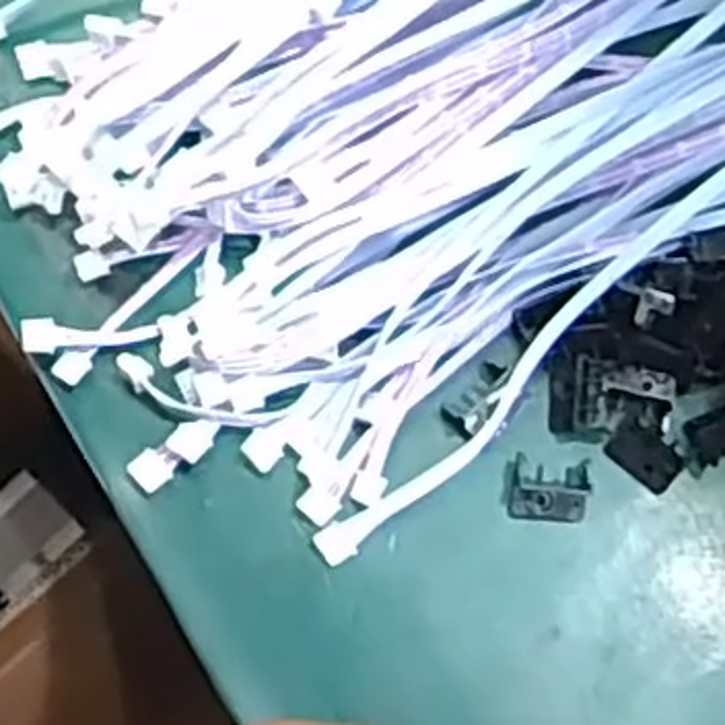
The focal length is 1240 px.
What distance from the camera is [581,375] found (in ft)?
1.337

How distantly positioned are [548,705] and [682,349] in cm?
12.3

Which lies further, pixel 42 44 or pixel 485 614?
pixel 42 44

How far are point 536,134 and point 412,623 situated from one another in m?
0.166

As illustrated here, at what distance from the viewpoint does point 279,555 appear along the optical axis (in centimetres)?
39.6

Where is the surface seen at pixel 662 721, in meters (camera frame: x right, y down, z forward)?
(0.094, 0.113, 0.383)

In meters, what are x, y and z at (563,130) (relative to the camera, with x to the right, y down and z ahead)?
(0.067, -0.077, 0.417)

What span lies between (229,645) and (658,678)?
13.6 centimetres

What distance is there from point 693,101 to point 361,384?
5.82 inches

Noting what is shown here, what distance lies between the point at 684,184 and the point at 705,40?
56 millimetres

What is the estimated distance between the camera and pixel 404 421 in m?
0.403

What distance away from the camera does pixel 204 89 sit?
0.418m

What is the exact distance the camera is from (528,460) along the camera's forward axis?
0.402m

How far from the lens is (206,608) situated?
0.393 m

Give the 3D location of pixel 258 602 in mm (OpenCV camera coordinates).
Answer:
(-33, 76, 393)

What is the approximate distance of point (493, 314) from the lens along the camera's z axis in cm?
40.8

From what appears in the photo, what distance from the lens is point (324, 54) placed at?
421 mm

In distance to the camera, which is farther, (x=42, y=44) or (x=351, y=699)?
(x=42, y=44)

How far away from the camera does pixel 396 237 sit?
409 millimetres

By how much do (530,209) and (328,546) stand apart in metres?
0.129
